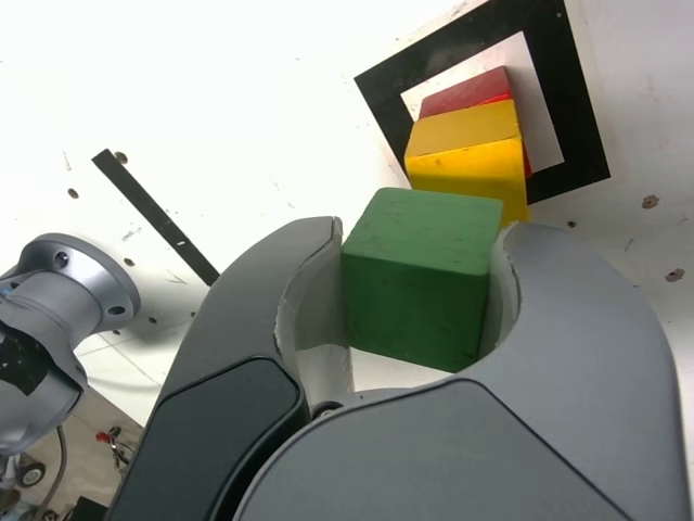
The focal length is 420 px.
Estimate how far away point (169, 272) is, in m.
0.34
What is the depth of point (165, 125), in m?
0.26
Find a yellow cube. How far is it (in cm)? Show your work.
Position in the image: (470, 160)
Edge pixels: (411, 182), (523, 159)
Size in the image = √((523 − 411)² + (182 − 159)²) = 114 px
Real size ≈ 4.0 cm
Distance from the camera = focal length × real size / size in the image = 420 × 4.0 / 114 = 14.7 cm
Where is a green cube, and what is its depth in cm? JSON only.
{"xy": [425, 274], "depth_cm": 10.3}
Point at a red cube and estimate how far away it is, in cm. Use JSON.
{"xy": [470, 92], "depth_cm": 19.0}
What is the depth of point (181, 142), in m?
0.27
